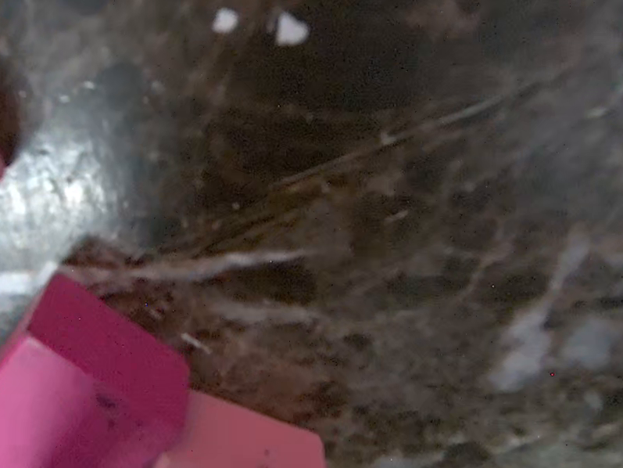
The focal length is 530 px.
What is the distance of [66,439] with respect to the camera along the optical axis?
7.8 centimetres

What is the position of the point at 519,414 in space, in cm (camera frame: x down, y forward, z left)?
(2.8, 10.2, -3.3)

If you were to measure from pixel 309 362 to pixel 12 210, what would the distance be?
55 mm

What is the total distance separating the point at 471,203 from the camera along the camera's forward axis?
0.081m

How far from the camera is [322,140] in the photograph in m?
0.074

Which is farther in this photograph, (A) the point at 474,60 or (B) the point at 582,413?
(B) the point at 582,413

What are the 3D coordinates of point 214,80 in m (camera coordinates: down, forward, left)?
(-0.019, 0.068, 0.013)

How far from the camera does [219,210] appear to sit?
0.077 meters

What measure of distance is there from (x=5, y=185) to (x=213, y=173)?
0.105 ft

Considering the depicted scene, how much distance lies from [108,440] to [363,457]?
49mm

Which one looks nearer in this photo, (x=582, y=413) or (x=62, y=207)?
(x=62, y=207)

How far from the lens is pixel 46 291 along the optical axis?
75mm

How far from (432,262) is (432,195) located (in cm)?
1.1

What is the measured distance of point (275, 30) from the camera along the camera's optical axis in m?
0.066

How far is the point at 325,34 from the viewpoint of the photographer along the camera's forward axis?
0.067 m

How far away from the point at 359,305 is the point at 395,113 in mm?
29

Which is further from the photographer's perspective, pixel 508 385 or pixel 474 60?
pixel 508 385

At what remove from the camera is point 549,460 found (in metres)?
0.108

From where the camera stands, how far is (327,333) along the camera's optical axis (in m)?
0.090

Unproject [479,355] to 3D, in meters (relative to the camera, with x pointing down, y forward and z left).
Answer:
(0.018, 0.095, -0.025)

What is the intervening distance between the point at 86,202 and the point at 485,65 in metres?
0.056
